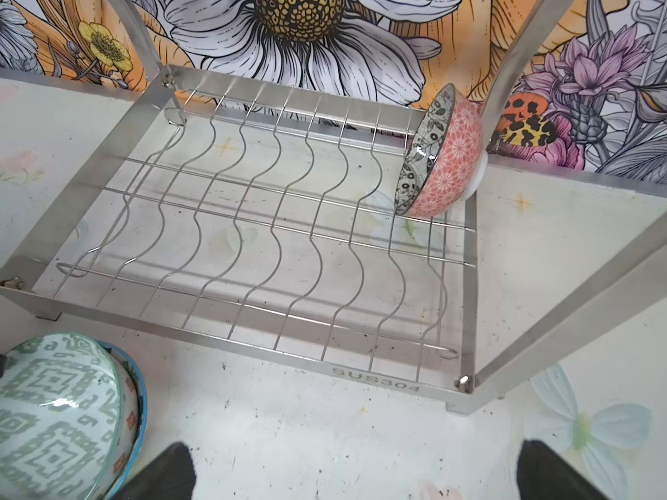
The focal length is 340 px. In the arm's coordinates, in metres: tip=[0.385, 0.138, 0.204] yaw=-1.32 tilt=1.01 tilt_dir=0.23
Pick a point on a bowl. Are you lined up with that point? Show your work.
Bowl: at (444, 163)
Going straight down, the gripper lands at: (343, 477)
Gap right in the picture: about 0.076 m
Gap up in the picture: about 0.201 m
Picture right, in the arm's axes = (cos(yaw), sin(yaw)) = (cos(-1.32), sin(-1.32)) = (0.248, -0.969)
Picture up, in the arm's axes = (-sin(yaw), cos(yaw)) = (0.969, 0.248)
Move = gap right * picture right + gap up * picture up = 0.076 * (0.248, -0.969) + 0.201 * (0.969, 0.248) = (0.214, -0.024) m
New position = tip + move = (0.385, 0.138) + (0.214, -0.024) = (0.599, 0.114) m
Distance to move = sqrt(0.214^2 + (-0.024)^2) = 0.215 m
Lined up (within 0.02 m)? 0.215 >= 0.02, so no
